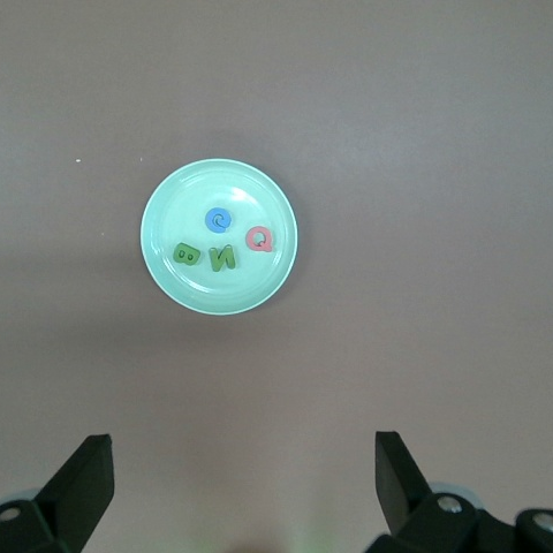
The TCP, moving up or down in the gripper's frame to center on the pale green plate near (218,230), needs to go 0.072 m up.
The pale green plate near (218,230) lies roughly 0.441 m from the fingertips.
